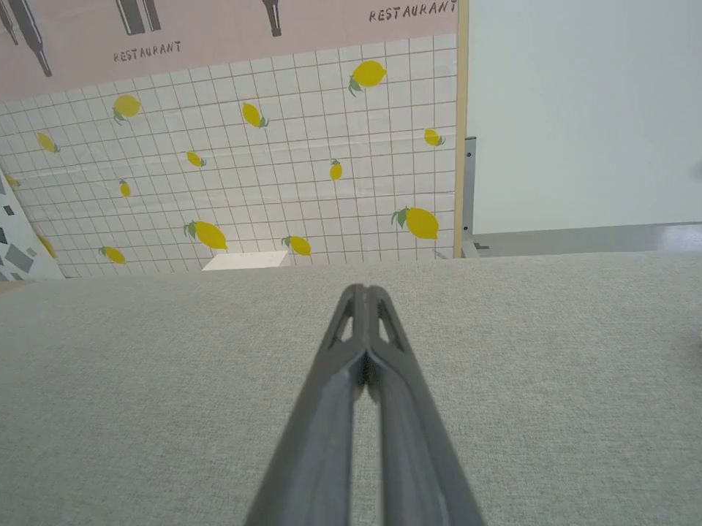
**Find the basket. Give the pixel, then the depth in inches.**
No basket in view

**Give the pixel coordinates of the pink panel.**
(191, 36)

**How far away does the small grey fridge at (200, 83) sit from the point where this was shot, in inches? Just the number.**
No small grey fridge in this image

